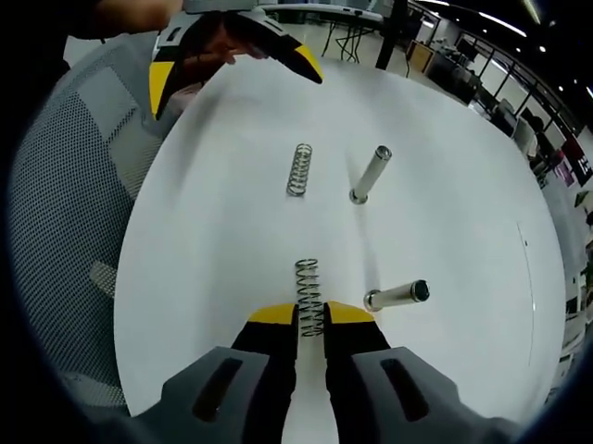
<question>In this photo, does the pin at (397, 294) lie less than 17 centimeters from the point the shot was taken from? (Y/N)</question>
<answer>Y</answer>
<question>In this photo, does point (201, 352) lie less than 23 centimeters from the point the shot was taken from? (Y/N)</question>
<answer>Y</answer>
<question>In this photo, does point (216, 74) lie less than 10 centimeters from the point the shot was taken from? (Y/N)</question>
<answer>N</answer>
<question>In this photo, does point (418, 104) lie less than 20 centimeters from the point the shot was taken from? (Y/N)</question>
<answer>N</answer>
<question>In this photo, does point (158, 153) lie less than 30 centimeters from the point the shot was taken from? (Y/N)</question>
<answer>Y</answer>
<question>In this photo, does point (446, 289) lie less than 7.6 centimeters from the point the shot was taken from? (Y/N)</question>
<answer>N</answer>
